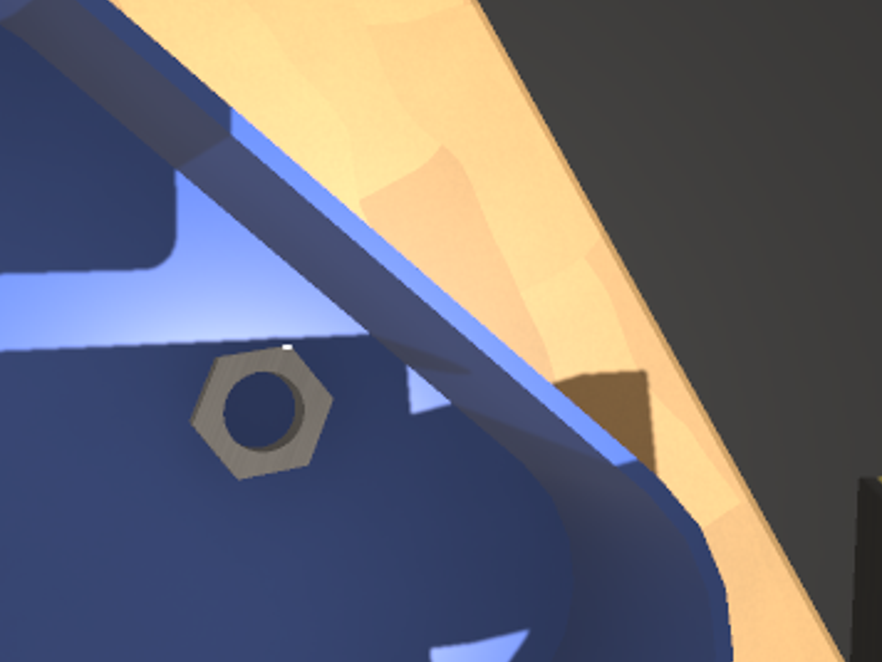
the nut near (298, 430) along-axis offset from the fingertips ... 3.4 centimetres.
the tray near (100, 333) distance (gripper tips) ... 5.8 centimetres.
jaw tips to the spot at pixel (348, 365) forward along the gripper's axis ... 4.6 centimetres.
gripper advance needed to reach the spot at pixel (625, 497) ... 1.9 centimetres.
